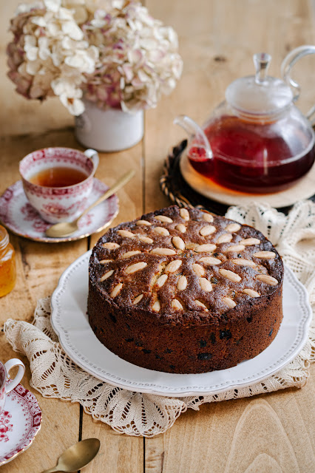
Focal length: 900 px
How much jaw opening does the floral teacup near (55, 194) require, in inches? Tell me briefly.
About 3.6 inches.
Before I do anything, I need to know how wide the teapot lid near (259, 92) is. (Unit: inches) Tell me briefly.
About 3.0 inches, judging by the image.
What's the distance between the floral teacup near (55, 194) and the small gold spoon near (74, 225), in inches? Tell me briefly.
1.9 inches
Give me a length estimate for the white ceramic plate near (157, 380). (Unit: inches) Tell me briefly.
9.6 inches, roughly.
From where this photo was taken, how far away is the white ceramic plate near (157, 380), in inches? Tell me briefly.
About 34.2 inches.
